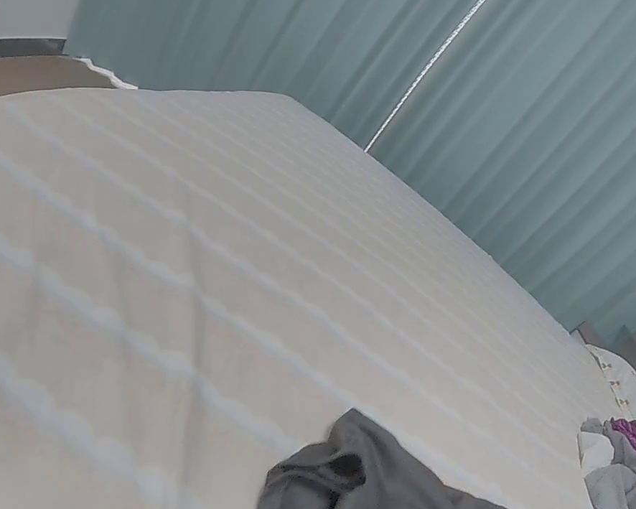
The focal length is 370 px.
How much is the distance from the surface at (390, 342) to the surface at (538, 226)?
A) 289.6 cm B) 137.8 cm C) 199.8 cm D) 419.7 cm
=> B
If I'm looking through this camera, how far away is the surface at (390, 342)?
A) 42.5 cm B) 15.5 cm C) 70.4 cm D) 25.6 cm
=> A
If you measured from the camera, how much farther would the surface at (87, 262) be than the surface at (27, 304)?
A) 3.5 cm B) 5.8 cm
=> B
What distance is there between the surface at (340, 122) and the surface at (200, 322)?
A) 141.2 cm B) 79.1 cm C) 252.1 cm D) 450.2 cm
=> A
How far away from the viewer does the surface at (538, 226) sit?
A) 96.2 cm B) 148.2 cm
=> B
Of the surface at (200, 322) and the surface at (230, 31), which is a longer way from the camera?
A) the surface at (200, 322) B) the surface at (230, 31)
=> B
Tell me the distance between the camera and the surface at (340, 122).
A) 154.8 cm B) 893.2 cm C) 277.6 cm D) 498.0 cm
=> A
